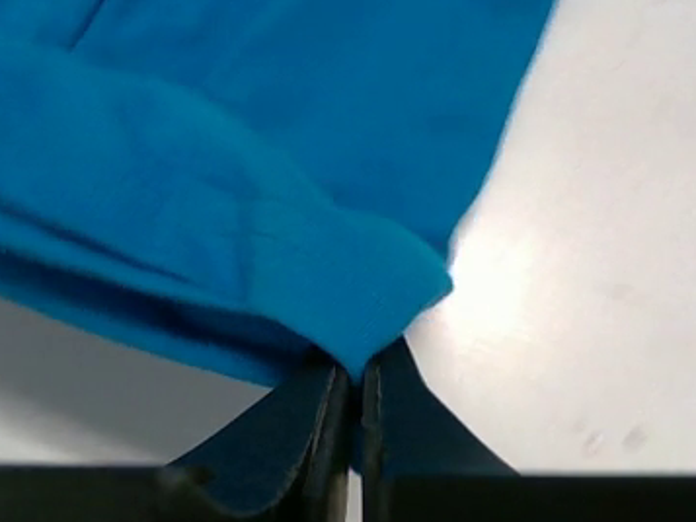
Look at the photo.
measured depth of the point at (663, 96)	30 cm.
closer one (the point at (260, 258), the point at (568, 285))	The point at (260, 258).
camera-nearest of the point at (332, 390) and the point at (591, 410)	The point at (332, 390).
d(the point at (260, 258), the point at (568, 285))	17 cm.
